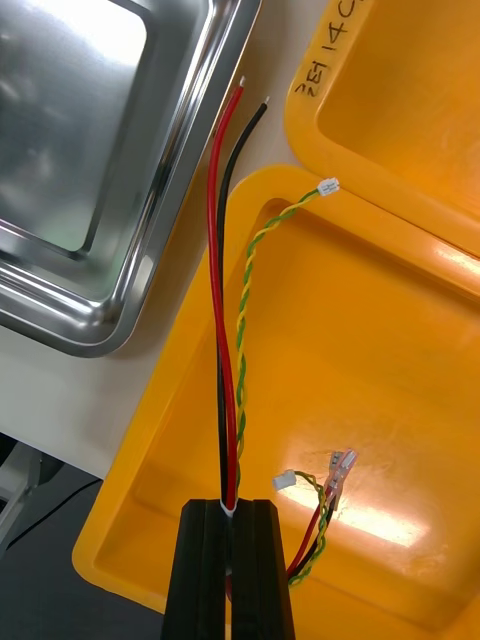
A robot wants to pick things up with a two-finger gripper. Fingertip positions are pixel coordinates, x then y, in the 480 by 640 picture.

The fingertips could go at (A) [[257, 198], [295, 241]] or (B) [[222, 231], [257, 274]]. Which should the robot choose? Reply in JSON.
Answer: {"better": "A", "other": "misses"}

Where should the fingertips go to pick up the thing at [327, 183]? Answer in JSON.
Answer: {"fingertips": [[264, 166], [320, 245]]}

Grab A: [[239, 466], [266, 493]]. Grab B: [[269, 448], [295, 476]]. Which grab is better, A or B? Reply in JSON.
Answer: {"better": "B", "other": "misses"}

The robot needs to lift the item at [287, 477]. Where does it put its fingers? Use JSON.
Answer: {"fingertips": [[253, 452], [313, 474]]}

